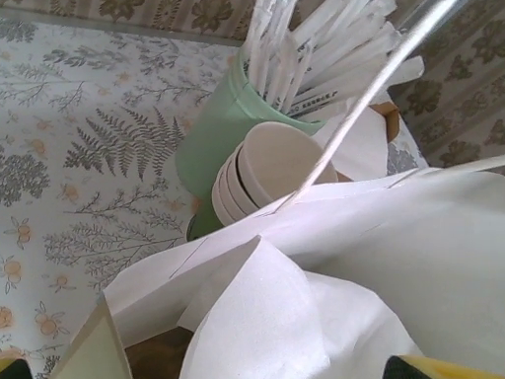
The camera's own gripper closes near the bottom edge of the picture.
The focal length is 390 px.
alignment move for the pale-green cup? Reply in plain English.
2.8 cm right and 2.4 cm up to line up with the pale-green cup.
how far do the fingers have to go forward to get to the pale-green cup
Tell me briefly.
28.6 cm.
